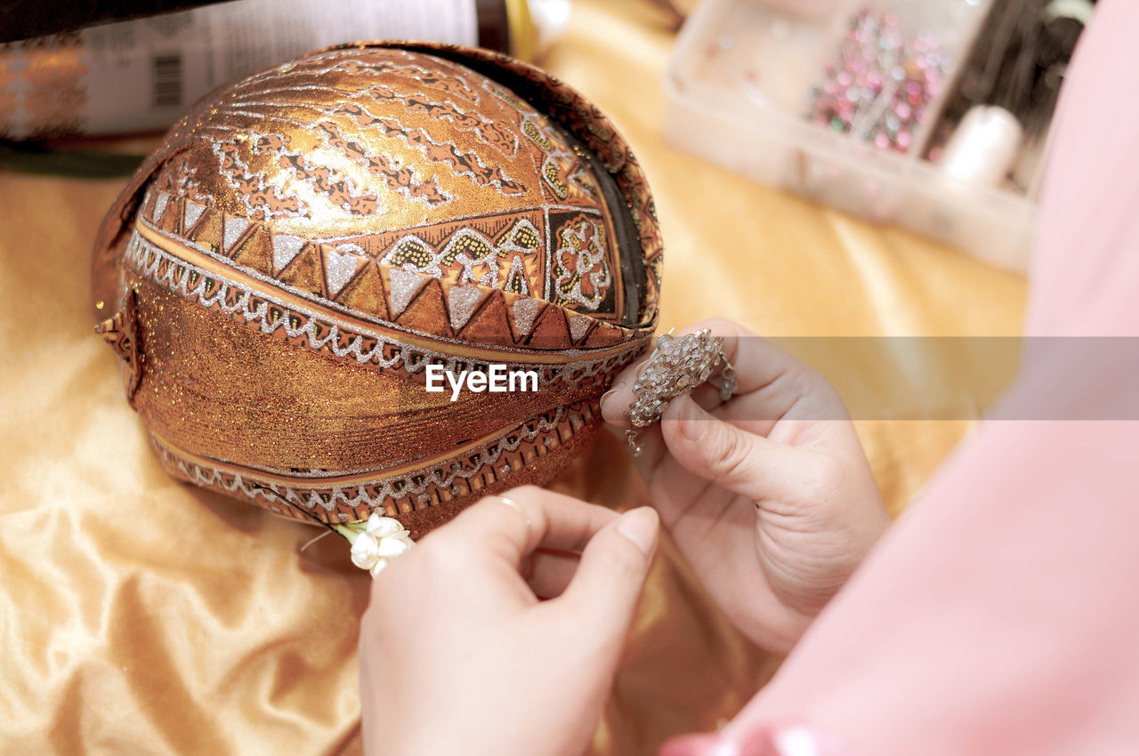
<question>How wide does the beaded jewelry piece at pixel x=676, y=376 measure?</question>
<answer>0.032 m</answer>
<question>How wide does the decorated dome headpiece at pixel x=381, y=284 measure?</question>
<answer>0.197 m</answer>
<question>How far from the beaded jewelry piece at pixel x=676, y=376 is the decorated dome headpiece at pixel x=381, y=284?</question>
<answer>0.114 m</answer>
